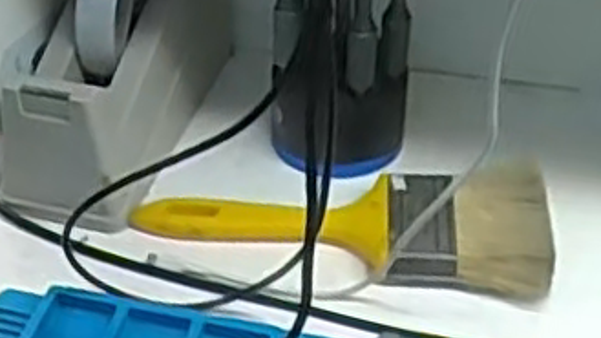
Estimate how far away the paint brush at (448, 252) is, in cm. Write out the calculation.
Edge pixels: (129, 215), (552, 284)
Real size parallel to the image plane ≈ 23.2 cm
Apparent size = √((552 - 129)² + (284 - 215)²) = 429 px
Focal length ≈ 1070 px
Depth = focal length × real size / apparent size = 1070 × 23.2 / 429 = 57.9 cm
